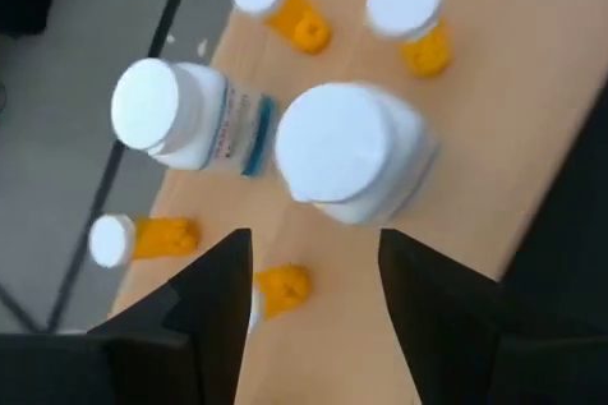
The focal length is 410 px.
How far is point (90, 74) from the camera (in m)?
1.781
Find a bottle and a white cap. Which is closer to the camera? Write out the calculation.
Bottle: at (189, 118), depth ≈ 16.8 cm
White cap: at (335, 134), depth ≈ 12.5 cm
Depths: 12.5 < 16.8
Closer: white cap
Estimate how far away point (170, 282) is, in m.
0.075
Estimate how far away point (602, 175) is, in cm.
16.3
